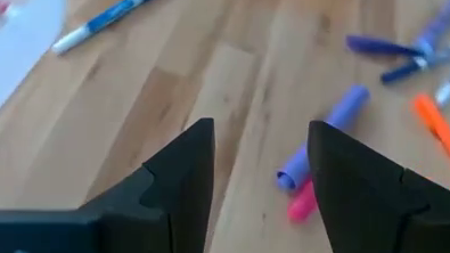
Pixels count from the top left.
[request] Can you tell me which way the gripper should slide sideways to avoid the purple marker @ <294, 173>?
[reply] left
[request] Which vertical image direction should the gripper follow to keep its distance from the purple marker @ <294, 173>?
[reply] up
